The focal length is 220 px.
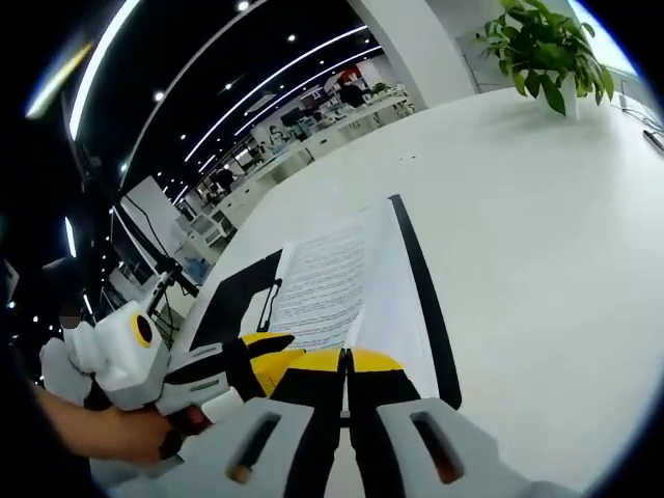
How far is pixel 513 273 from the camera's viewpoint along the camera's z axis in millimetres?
150

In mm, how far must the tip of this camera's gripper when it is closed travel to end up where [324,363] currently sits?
43

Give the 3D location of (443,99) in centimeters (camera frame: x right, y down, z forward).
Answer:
(121.1, -182.6, 189.7)

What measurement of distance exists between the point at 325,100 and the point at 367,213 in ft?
16.70

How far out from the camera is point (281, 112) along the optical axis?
16.669 feet

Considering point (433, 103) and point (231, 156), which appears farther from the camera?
point (231, 156)

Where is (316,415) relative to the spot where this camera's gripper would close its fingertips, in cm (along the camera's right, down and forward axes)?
(-1.1, -1.2, -7.1)

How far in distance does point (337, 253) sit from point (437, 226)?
0.14 meters

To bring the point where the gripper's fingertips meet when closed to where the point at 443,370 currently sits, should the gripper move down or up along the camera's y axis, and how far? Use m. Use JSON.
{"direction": "down", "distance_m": 0.024}

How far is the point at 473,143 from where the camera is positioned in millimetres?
348

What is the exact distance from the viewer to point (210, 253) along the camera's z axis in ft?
10.14

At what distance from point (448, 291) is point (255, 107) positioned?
669.1 centimetres

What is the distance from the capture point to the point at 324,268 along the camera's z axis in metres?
0.29

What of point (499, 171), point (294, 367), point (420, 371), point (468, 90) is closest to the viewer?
point (294, 367)

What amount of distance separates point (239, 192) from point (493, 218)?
3.05 m

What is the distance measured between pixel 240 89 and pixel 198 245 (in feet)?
11.67

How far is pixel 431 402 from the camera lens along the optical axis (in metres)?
0.06

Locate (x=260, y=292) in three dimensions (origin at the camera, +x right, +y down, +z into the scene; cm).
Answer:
(-13.9, 6.6, 36.0)

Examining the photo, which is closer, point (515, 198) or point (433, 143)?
point (515, 198)

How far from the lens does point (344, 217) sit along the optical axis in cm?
38.7

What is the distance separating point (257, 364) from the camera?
14.1 centimetres

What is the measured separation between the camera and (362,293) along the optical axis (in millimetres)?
225

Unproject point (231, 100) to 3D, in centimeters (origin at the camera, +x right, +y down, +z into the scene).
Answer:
(-250.3, -353.5, 365.5)

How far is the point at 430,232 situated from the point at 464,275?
0.08 m

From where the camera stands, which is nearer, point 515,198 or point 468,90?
point 515,198

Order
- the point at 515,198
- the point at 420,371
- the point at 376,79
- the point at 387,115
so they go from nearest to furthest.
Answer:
the point at 420,371 < the point at 515,198 < the point at 387,115 < the point at 376,79

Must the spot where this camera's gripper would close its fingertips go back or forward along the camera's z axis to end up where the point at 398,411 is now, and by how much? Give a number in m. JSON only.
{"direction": "back", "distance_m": 0.072}
